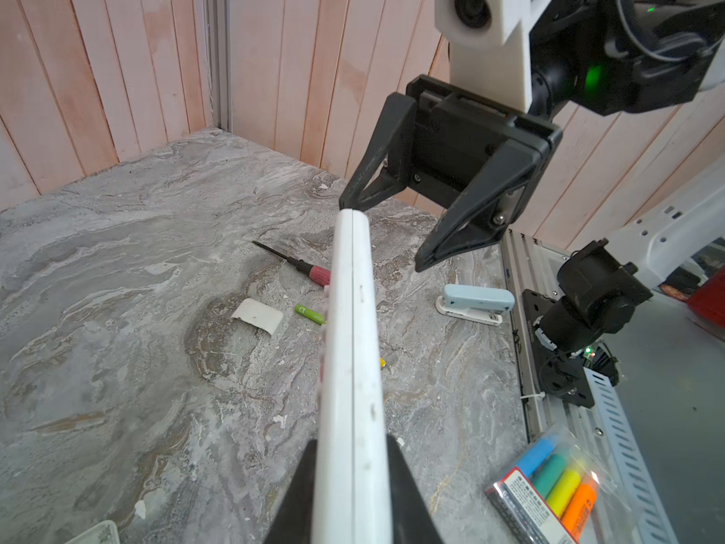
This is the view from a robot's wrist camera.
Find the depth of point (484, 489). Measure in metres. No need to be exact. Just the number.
0.30
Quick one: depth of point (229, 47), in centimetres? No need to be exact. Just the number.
67
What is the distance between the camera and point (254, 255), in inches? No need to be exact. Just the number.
18
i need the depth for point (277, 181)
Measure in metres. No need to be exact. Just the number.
0.61
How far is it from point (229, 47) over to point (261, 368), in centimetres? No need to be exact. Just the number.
69
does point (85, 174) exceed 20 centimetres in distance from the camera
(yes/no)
Yes.
